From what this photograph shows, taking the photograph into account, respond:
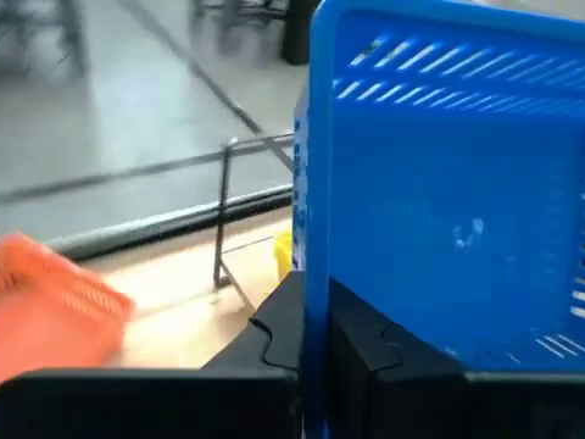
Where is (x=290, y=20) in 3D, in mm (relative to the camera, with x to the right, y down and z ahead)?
(-17, -1589, 3150)

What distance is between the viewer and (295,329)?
7.0 cm

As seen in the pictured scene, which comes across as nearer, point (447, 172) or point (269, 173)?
point (447, 172)

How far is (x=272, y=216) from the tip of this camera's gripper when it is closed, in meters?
0.439

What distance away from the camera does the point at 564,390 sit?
1.41 inches

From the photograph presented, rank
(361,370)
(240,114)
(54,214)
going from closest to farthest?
(361,370) < (54,214) < (240,114)

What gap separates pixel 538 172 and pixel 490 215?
3.3 centimetres

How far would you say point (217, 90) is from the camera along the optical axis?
2.869 meters

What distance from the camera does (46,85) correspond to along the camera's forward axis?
2.495 m

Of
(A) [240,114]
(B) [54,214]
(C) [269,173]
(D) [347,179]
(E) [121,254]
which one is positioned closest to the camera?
(D) [347,179]

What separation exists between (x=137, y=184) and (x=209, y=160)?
0.437m

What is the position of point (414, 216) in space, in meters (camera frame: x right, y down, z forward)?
(0.054, -0.001, 0.177)

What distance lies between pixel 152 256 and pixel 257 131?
2.132 m

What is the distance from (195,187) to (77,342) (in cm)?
169.0

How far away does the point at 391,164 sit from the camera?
0.171 metres

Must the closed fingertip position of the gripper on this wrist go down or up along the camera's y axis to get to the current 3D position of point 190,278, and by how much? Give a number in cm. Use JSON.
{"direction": "down", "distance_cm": 4.8}

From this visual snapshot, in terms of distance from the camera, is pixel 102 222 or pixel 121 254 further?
pixel 102 222

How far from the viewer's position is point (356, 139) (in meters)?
0.166

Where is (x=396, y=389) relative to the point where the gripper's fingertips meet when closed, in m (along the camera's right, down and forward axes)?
(0.007, 0.002, -0.058)

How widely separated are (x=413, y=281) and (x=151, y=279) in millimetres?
337

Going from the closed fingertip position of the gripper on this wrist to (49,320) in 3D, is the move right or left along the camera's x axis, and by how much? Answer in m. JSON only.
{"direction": "left", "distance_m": 0.247}

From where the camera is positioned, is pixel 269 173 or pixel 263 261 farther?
pixel 269 173

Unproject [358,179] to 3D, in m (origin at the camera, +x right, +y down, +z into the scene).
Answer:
(0.028, -0.017, 0.167)

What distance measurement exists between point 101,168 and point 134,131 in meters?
0.407

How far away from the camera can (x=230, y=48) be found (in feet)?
11.519

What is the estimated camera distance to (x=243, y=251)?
0.432 m

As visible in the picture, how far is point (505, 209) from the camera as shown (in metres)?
0.191
